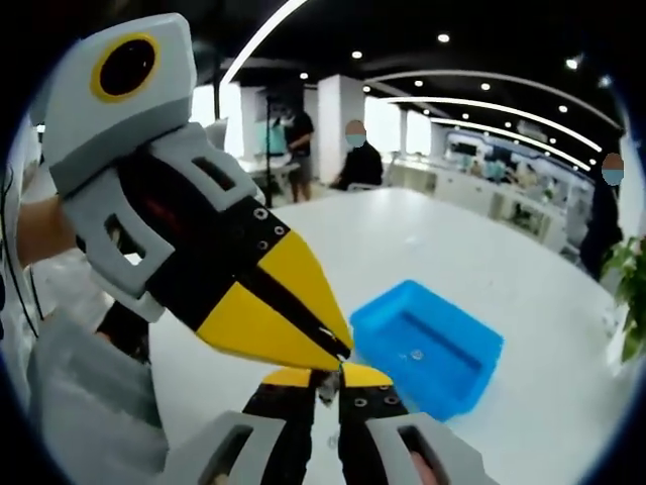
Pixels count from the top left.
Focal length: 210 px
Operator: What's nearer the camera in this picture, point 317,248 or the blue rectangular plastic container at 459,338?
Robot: The blue rectangular plastic container at 459,338
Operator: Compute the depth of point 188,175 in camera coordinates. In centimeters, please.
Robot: ~7 centimeters
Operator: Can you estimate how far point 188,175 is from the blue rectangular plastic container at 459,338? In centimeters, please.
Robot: ~33 centimeters
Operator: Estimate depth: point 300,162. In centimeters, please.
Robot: ~222 centimeters
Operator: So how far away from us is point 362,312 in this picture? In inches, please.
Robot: ~10 inches
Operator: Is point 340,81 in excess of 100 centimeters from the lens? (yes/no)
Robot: Yes
